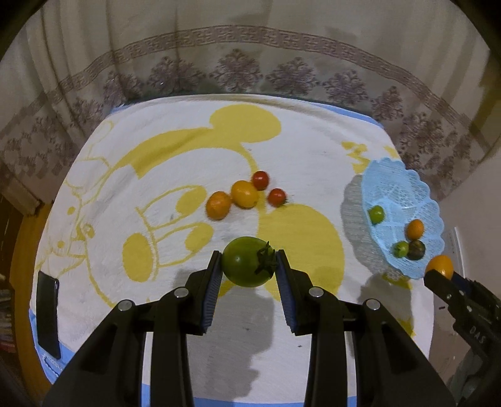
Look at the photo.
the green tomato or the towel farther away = the towel
